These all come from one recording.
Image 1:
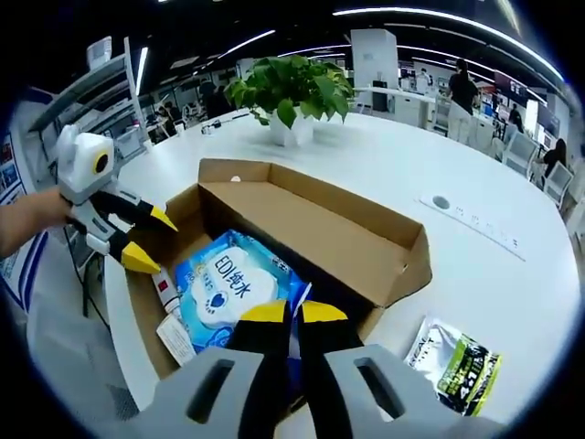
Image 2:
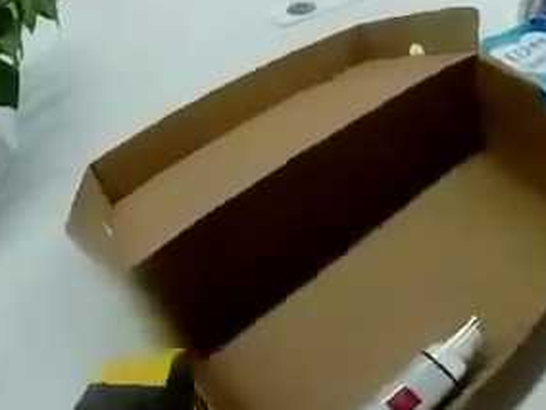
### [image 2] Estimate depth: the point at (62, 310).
309 mm.

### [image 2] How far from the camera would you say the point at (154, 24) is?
570 mm.

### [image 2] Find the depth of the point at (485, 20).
439 mm.

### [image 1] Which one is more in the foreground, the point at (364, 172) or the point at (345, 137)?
The point at (364, 172).

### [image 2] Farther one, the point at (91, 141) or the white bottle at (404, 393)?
The point at (91, 141).

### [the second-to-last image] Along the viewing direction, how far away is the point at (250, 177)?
352 mm.

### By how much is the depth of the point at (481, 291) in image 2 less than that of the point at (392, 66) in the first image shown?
3066 mm.

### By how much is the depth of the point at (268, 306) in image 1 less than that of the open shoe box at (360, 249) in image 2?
189 mm.

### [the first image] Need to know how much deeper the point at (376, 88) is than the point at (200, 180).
2459 mm.

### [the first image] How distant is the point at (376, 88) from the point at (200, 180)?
3756 mm.

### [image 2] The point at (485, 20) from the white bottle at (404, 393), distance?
472 mm.

